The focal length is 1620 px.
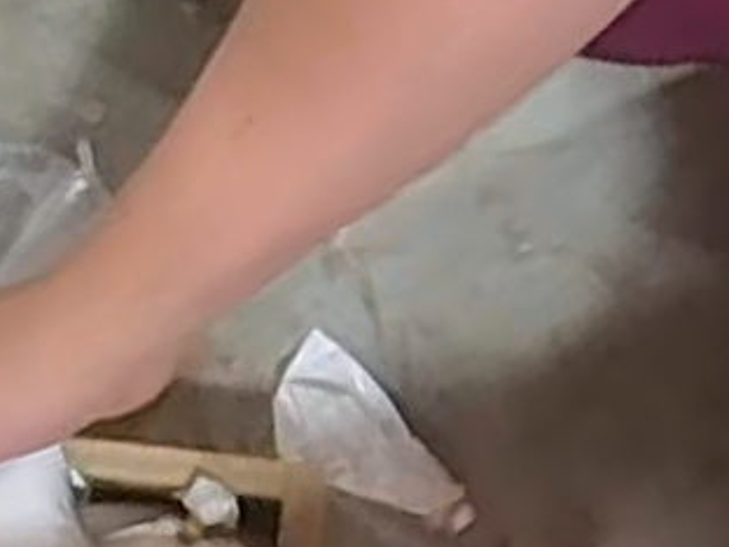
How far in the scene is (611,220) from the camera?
686mm

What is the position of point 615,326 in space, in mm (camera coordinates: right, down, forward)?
(102, 21, 672)

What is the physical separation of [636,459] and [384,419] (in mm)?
103

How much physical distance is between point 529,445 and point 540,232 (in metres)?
0.091

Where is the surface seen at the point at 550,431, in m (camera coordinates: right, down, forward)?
(0.074, 0.063, 0.660)

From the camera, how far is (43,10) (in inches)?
27.77

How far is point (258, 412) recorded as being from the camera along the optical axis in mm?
661

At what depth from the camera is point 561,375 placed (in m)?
0.667

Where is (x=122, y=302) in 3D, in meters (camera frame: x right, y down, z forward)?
(-0.067, 0.008, 0.445)

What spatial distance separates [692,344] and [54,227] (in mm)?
261

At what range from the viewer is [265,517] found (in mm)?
577

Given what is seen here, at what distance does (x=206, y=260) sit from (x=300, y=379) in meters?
0.227

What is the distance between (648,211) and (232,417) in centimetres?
19.2

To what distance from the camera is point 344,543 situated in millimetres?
643

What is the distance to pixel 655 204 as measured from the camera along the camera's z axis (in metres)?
0.680

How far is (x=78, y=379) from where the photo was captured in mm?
459

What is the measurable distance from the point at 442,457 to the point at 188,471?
0.419 ft

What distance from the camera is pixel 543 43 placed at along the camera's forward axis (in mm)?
400
